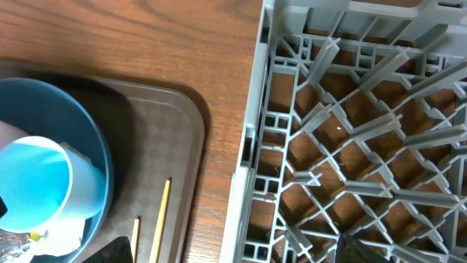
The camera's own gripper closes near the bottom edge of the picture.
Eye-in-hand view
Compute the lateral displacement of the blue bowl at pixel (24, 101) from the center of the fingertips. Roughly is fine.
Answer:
23 centimetres to the left
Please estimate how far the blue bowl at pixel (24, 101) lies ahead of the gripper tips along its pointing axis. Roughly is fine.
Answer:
about 22 centimetres
